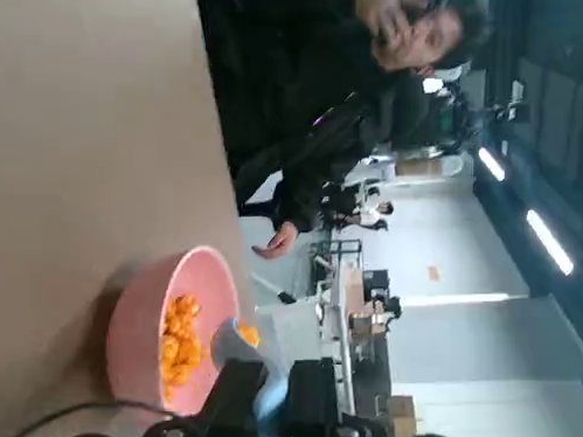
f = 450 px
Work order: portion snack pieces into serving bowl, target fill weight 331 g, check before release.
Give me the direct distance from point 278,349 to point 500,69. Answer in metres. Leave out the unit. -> 5.60
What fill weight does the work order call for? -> 331 g
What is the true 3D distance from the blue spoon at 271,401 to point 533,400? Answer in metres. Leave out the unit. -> 5.47
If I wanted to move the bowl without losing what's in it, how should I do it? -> Hold it by its outer sides and keep it level so the pieces inside don't spill.
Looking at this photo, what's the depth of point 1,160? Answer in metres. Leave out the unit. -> 0.23
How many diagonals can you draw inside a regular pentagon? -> A regular pentagon has five diagonals.
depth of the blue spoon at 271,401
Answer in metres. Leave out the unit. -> 0.12
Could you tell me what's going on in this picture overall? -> The view is turned on its side and shows a pink bowl of small orange pieces on a pale tabletop, with a light-coloured spoon-like tool held by a dark gripper beside it. A person in dark clothing is next to the table with a hand raised to their face. Behind them is a large room with white walls, cluttered tables and someone else farther back.
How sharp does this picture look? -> Rather soft and blurry
